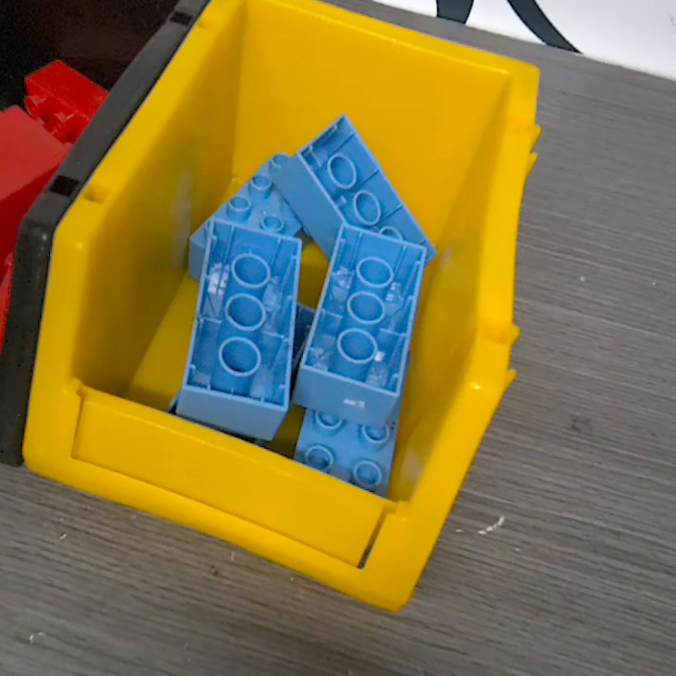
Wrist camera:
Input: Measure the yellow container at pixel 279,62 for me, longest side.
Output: 7.2 inches.
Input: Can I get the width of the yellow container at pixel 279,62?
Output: 4.8 inches.
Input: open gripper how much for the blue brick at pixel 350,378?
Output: 1.3 inches.
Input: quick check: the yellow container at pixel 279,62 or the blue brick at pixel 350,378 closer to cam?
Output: The blue brick.
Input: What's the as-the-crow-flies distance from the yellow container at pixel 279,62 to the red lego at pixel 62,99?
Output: 3.7 inches.
